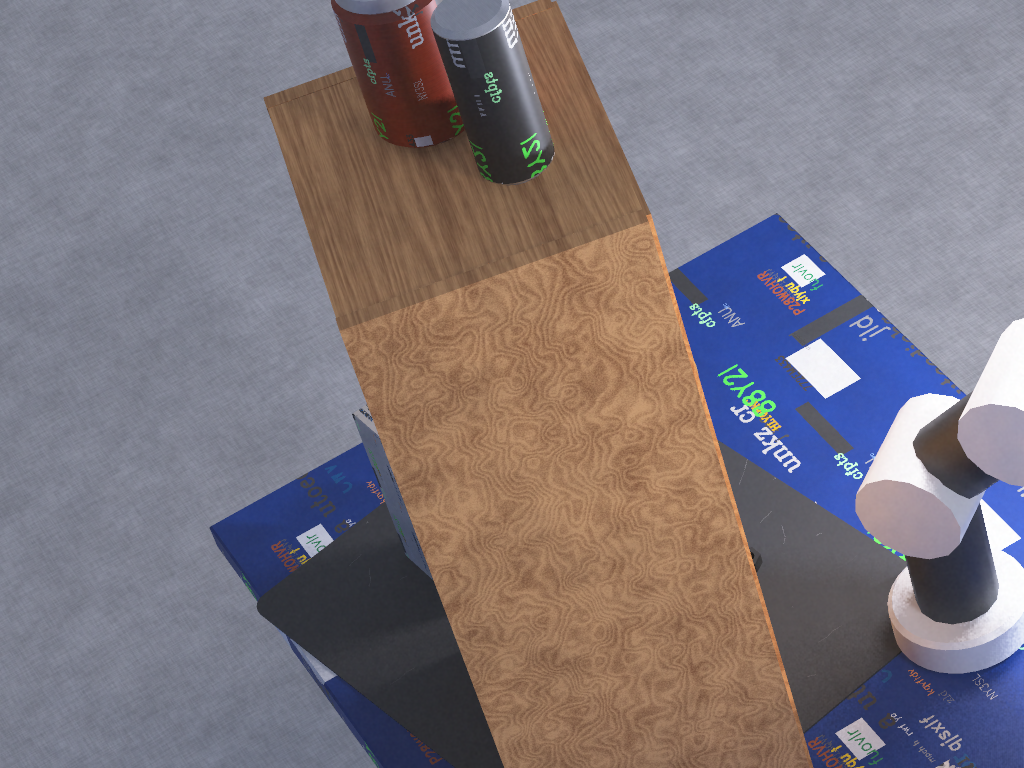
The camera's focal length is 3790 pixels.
Which of the point at 874,431 and the point at 330,223 is at the greater distance from the camera? Answer: The point at 874,431
Which is closer: the can at 493,89, the point at 927,654? Answer: The can at 493,89
From where this photo was taken, how far away is the point at 622,176? Answer: 2.51 meters
Can you see whether the point at 999,601 or the point at 21,445 is farther from the camera? Answer: The point at 21,445
How much distance separates the camera from the point at 335,345? Answer: 4.47 meters
How far from the point at 622,176 is the can at 493,89? Answer: 0.11 meters
Checking: how far is the point at 330,223 from the point at 21,445? Answer: 1.99 meters
Could you tell me how far apart the point at 335,345 and the point at 999,601 really are? Answer: 1.68 meters
